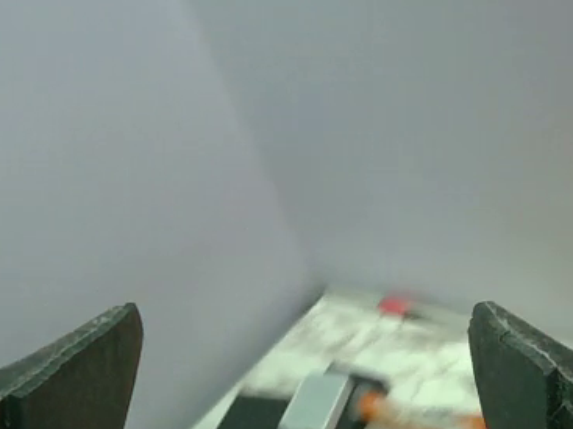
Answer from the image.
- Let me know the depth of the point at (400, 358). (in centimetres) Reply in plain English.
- From the viewpoint of this photo, the point at (400, 358) is 89.5 cm away.
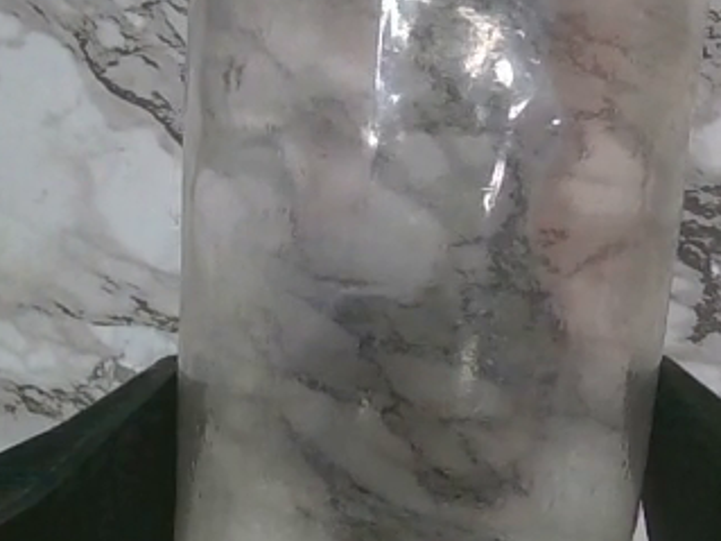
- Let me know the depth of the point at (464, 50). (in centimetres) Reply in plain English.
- From the viewpoint of this photo, the point at (464, 50) is 10.4 cm away.
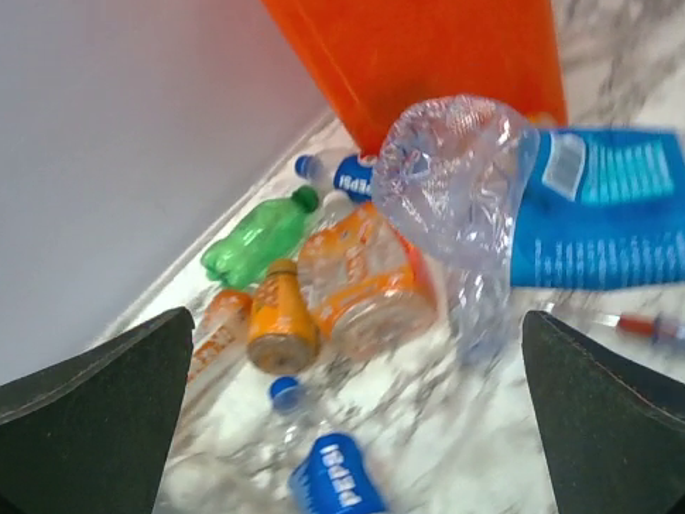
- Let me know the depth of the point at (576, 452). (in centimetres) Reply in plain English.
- From the viewpoint of this photo, the point at (576, 452) is 10.7 cm away.
